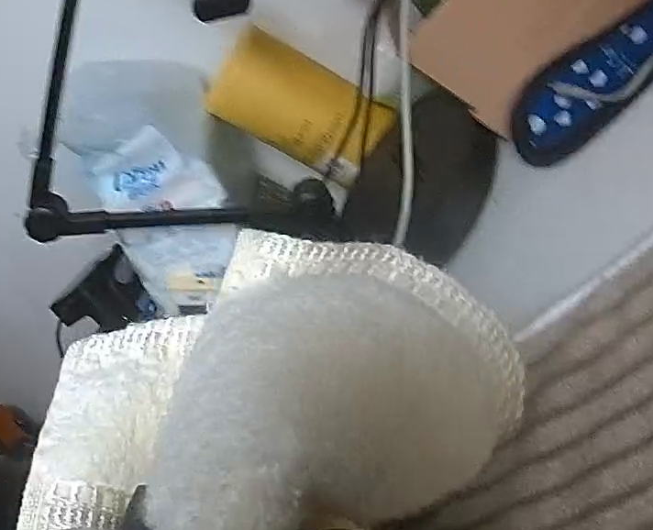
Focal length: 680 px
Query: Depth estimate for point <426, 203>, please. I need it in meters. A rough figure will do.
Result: Roughly 0.43 meters.
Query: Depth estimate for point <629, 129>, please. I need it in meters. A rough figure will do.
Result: Roughly 0.33 meters.
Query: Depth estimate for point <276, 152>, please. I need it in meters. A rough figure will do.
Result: Roughly 0.59 meters.
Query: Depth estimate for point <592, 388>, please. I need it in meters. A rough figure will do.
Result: Roughly 0.27 meters.
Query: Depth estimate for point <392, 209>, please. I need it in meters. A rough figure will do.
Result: Roughly 0.47 meters.
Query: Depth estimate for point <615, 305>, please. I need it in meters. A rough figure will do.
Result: Roughly 0.29 meters.
